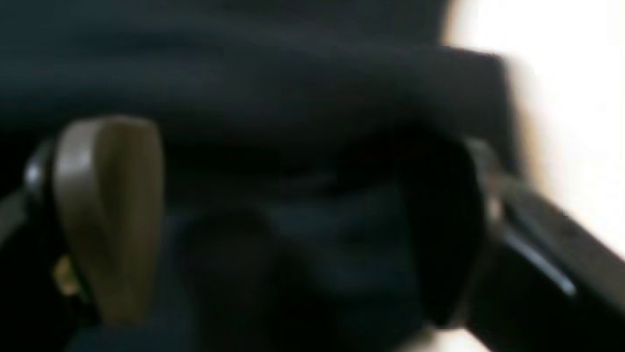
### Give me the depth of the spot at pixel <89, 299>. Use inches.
3.0 inches

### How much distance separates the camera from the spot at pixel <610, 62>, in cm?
13.2 centimetres

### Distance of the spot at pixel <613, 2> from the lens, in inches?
5.3 inches

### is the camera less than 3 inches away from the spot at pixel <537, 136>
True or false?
false

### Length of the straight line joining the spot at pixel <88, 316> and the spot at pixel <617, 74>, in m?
0.137 metres

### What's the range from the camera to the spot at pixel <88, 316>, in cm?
7.9 centimetres

